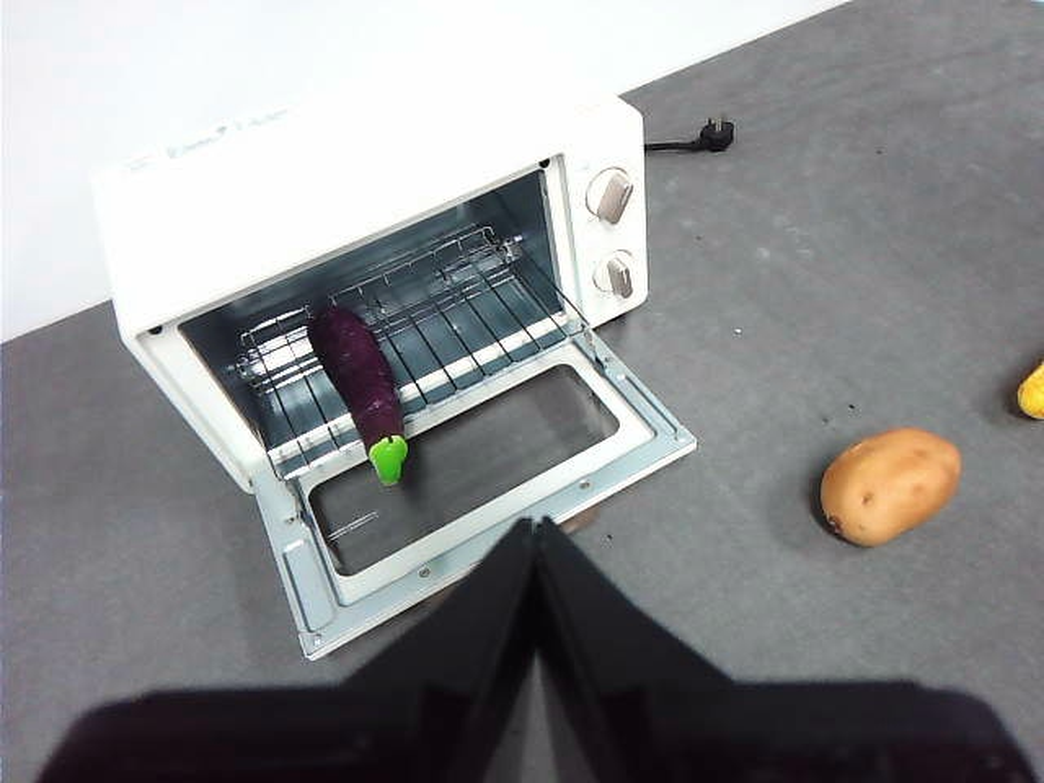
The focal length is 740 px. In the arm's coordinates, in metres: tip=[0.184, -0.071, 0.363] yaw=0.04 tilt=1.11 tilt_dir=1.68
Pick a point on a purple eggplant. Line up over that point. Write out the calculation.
Purple eggplant: pixel (346, 349)
Spot straight below the gripper: below the picture
Offset right in the picture ≈ -0.170 m
Offset up in the picture ≈ 0.324 m
Picture right, in the arm's axes = (cos(yaw), sin(yaw)) = (cos(0.04), sin(0.04)) = (0.999, 0.040)
Picture up, in the arm's axes = (-sin(yaw), cos(yaw)) = (-0.040, 0.999)
Move = offset right × picture right + offset up × picture up = -0.170 × (0.999, 0.040) + 0.324 × (-0.040, 0.999) = (-0.183, 0.317) m
Target = tip + move = (0.184, -0.071) + (-0.183, 0.317) = (0.001, 0.246) m
Distance to move = √((-0.183)² + 0.317²) = 0.366 m
Lined up to begin with (within 0.02 m)? 0.366 ≥ 0.02, so no
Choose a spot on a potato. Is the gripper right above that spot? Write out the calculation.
Potato: pixel (898, 477)
Spot straight below the gripper: below the picture
Offset right in the picture ≈ 0.185 m
Offset up in the picture ≈ 0.213 m
Picture right, in the arm's axes = (cos(yaw), sin(yaw)) = (cos(0.04), sin(0.04)) = (0.999, 0.040)
Picture up, in the arm's axes = (-sin(yaw), cos(yaw)) = (-0.040, 0.999)
Move = offset right × picture right + offset up × picture up = 0.185 × (0.999, 0.040) + 0.213 × (-0.040, 0.999) = (0.176, 0.220) m
Target = tip + move = (0.184, -0.071) + (0.176, 0.220) = (0.360, 0.149) m
Distance to move = √(0.176² + 0.220²) = 0.282 m
Lined up (within 0.02 m)? 0.282 ≥ 0.02, so no
